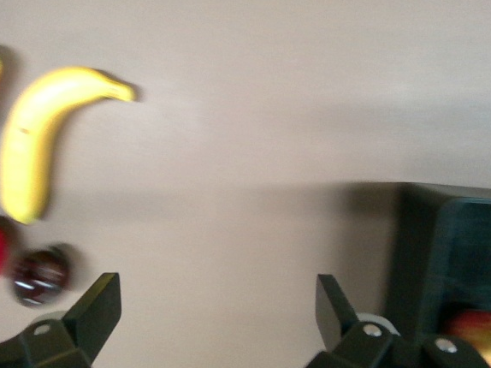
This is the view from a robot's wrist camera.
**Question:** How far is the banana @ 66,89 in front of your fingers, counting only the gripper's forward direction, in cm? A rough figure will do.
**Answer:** approx. 17 cm

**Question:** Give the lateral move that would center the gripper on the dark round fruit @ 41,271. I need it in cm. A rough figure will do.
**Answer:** left by 19 cm

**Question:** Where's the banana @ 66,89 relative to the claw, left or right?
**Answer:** left

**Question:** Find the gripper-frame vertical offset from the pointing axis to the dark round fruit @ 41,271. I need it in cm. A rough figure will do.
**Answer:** down by 6 cm

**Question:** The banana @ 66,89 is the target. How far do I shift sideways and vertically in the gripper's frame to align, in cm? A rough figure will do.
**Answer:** left by 16 cm and up by 12 cm

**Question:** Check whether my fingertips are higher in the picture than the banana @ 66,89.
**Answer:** no

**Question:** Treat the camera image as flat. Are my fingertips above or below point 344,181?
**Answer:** below

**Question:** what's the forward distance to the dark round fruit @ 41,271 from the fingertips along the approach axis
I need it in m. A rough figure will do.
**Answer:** approx. 0.17 m

